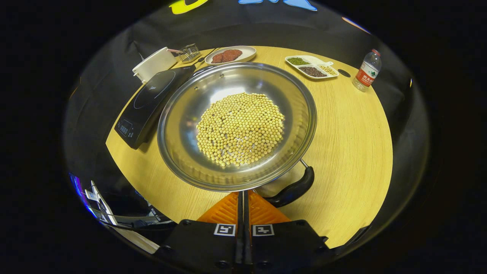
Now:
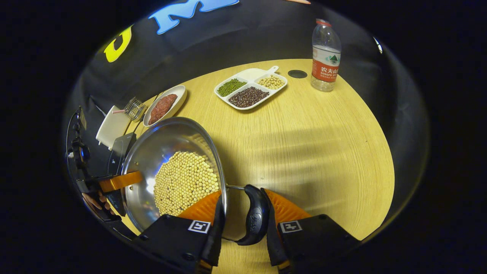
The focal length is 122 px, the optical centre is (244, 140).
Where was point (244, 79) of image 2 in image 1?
[307, 61]
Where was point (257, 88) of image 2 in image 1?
[318, 70]
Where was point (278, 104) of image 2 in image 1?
[331, 84]
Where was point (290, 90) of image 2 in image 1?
[339, 80]
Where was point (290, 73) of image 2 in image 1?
[339, 70]
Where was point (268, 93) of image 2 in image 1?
[326, 75]
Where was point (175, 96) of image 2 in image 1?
[241, 52]
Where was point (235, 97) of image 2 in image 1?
[303, 68]
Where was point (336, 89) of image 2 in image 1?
[368, 93]
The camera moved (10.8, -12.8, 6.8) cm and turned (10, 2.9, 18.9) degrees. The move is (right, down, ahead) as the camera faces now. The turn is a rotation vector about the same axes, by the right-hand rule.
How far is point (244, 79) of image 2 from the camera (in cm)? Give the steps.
Match in image 1: (307, 61)
Lens distortion: too large to triangulate
Depth by eye ≈ 30.4 cm
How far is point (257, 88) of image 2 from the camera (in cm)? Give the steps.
Match in image 1: (318, 70)
Lens distortion: too large to triangulate
Depth by eye ≈ 27.4 cm
